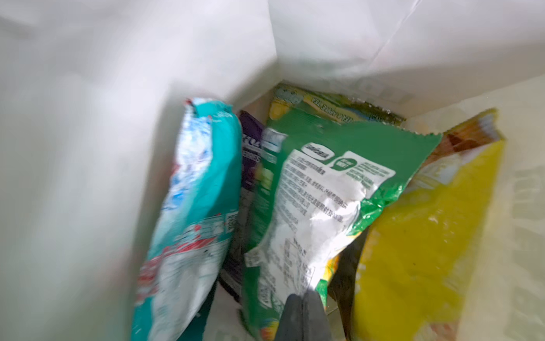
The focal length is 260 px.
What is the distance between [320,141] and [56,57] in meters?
0.103

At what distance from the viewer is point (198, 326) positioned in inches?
7.17

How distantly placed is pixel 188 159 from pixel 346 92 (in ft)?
0.366

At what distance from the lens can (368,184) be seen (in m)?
0.105

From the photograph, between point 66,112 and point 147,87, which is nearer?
point 66,112

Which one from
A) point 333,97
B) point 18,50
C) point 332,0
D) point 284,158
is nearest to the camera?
point 18,50

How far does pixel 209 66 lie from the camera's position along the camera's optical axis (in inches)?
5.11

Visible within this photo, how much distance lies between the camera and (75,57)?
0.253 ft

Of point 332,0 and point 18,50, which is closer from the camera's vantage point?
point 18,50

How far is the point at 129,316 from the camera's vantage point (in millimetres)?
149

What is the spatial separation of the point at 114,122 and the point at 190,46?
0.039 m

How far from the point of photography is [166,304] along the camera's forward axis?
0.155 metres

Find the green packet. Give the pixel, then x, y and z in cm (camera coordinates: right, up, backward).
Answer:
(319,198), at (2.1, -1.1, -11.2)

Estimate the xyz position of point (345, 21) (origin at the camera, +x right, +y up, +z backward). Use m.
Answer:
(0.032, 0.059, -0.105)

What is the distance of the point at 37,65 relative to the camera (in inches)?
2.83

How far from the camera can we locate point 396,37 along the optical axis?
10.3 centimetres

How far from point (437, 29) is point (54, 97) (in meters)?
0.127

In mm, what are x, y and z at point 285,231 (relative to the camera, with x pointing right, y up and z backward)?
(7, -26, -124)
